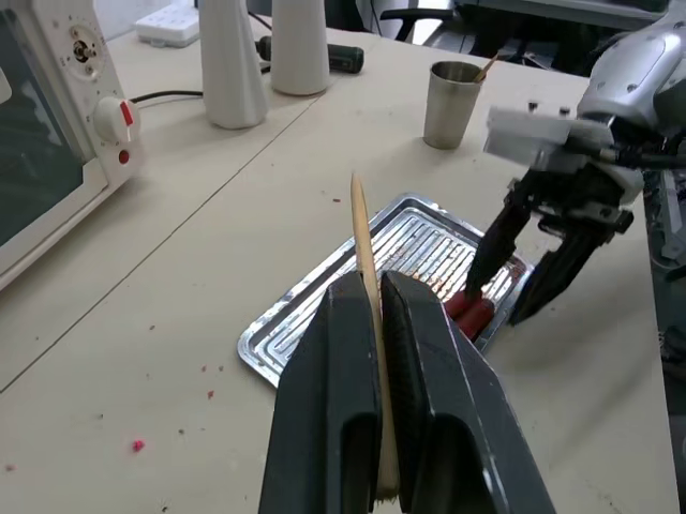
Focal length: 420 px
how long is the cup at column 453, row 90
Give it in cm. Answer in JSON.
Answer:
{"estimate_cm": 9.6}
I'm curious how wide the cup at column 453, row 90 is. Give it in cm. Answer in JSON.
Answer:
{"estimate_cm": 5.2}
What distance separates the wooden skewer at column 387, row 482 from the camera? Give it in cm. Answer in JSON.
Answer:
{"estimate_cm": 6.6}
